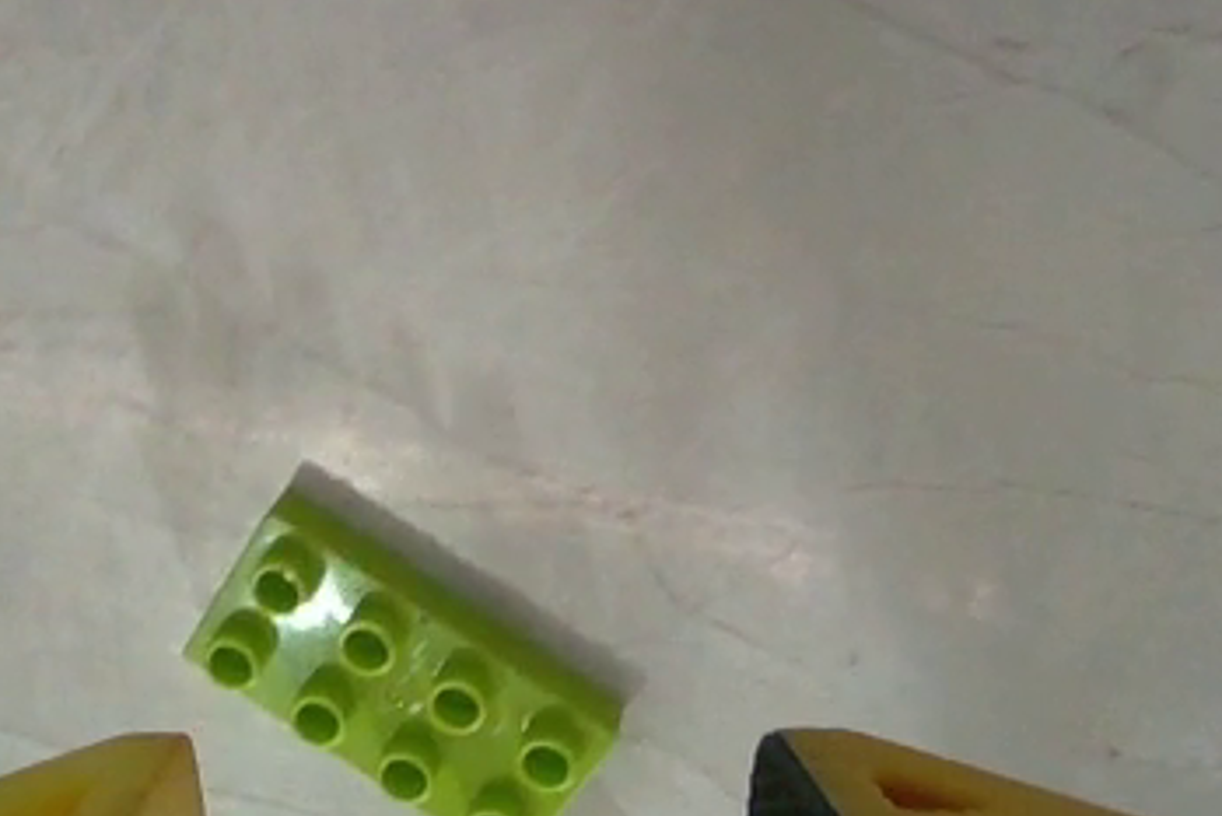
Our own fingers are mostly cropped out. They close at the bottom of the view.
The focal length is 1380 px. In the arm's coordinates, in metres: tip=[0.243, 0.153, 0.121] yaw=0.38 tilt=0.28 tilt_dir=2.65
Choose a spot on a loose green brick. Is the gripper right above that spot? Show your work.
Loose green brick: pixel (404, 712)
Spot straight below the gripper: (615, 345)
Gap right in the picture ≈ -0.032 m
Gap up in the picture ≈ -0.058 m
Picture right, in the arm's axes = (cos(yaw), sin(yaw)) = (cos(0.38), sin(0.38)) = (0.929, 0.371)
Picture up, in the arm's axes = (-sin(yaw), cos(yaw)) = (-0.371, 0.929)
Move = gap right * picture right + gap up * picture up = -0.032 * (0.929, 0.371) + (-0.058) * (-0.371, 0.929) = (-0.008, -0.066) m
Target = tip + move = (0.243, 0.153) + (-0.008, -0.066) = (0.235, 0.087) m
Distance to move = sqrt((-0.008)^2 + (-0.066)^2) = 0.066 m
Lined up (within 0.02 m)? 0.066 >= 0.02, so no
